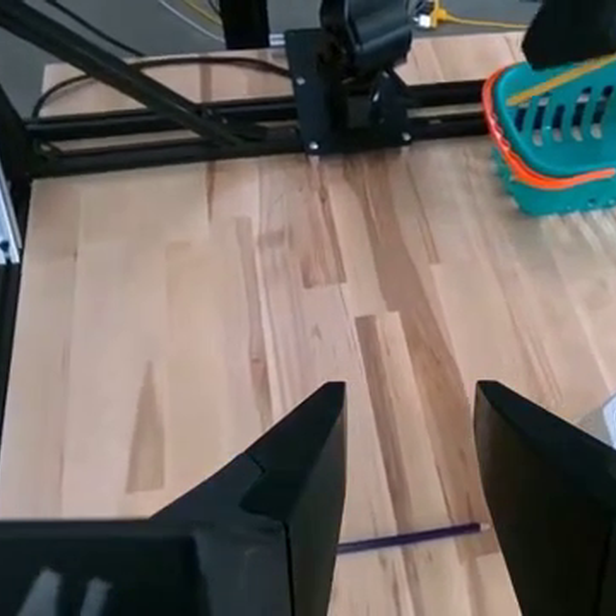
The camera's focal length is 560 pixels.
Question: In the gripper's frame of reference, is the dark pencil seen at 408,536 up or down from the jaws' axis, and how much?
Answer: 27.5 centimetres down

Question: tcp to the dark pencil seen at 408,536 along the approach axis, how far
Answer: approximately 26.0 centimetres

